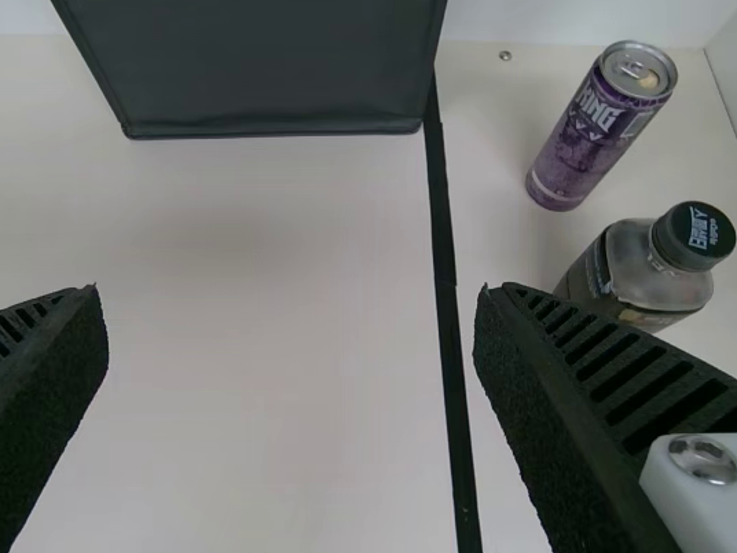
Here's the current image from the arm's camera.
If a portrait-mode effect kept the foreground crisp and blurred the background, which of the black strip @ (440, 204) or the bottle @ (645, 275) would end up sharper?
=> The bottle
If a laser pointer held at the black strip put its dot on the bottle @ (645, 275), in which direction across the image was it shining, left or right?
=> Right
Sliding the bottle @ (645, 275) straight sideways in the image until it meets the black strip, which direction would it travel: right or left?
=> Left
